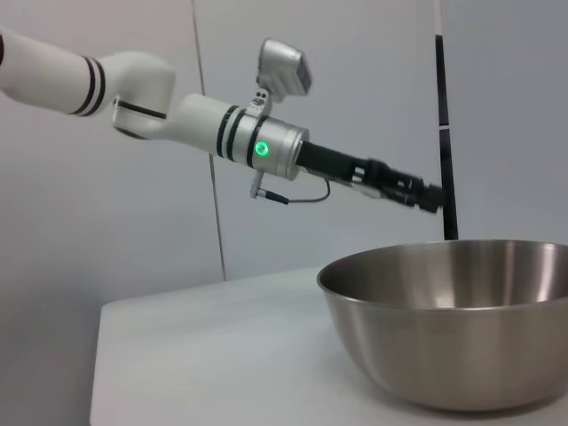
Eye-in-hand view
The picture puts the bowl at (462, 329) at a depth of 328mm.
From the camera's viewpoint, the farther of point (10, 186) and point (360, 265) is point (10, 186).
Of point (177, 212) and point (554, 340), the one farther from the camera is point (177, 212).
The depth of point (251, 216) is 848mm.
